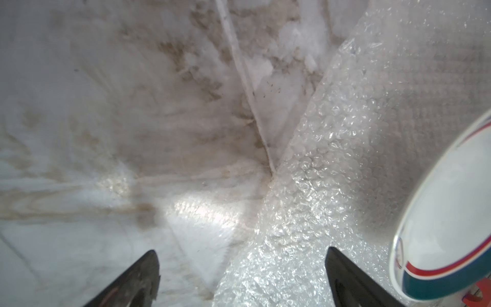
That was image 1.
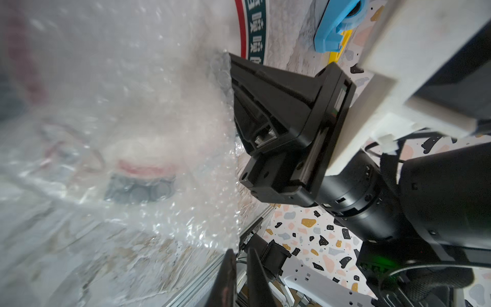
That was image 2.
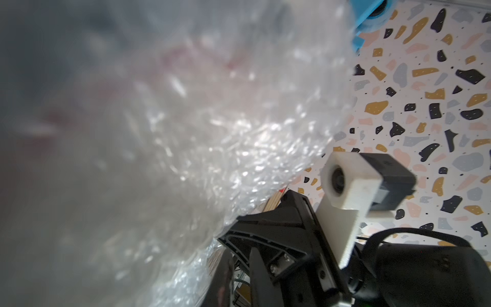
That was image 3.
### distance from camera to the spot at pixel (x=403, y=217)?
58.1 cm.

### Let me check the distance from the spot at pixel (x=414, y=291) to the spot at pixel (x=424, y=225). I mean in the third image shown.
63.0 cm.

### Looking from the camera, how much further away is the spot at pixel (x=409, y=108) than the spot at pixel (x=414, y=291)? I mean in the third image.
38.5 cm.

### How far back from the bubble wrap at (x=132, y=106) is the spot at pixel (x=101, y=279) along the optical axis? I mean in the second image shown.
5.1 cm.

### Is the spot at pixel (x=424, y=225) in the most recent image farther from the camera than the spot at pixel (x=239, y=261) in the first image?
Yep.

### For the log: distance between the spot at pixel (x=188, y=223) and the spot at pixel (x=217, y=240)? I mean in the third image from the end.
2.7 cm.

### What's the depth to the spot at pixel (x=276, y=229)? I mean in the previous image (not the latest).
84.2 cm.

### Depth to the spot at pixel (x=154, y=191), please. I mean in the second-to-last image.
11.9 cm.

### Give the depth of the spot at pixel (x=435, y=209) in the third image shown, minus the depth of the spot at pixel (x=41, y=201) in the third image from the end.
45.5 cm.

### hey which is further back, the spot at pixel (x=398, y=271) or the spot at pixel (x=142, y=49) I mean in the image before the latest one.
The spot at pixel (x=398, y=271).

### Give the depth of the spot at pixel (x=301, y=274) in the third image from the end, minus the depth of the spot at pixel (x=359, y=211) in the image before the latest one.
2.9 cm.

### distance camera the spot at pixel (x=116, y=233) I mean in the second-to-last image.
13.6 cm.

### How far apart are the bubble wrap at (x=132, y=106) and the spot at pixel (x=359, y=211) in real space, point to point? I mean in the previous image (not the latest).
17.0 cm.

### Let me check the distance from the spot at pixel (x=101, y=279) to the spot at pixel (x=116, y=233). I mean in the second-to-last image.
4.7 cm.

